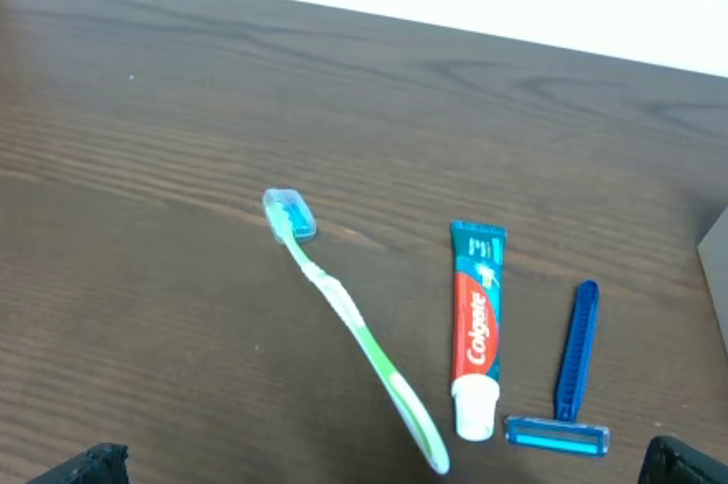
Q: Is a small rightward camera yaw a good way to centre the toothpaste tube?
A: yes
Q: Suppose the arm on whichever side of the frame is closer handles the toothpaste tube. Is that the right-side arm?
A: yes
